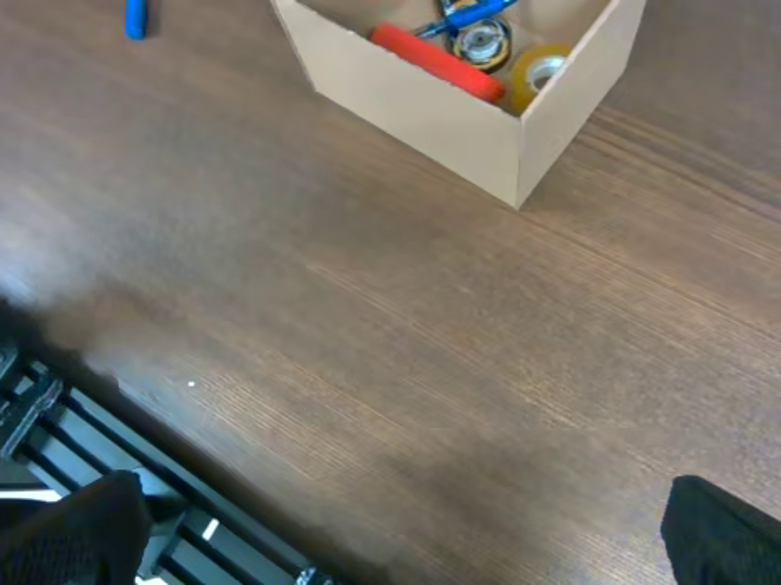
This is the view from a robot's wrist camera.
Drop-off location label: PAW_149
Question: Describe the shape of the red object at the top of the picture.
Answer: The red object is long and roughly cylindrical.

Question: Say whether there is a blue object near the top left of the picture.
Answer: Yes, there is.

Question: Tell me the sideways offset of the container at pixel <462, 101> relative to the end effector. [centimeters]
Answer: Right by 2.8 cm

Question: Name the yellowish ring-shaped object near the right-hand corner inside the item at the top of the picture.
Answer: A roll of tape

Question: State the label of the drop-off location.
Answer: The drop-off location label is PAW_149.

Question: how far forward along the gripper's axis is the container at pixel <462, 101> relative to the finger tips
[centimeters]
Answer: 24.2 cm

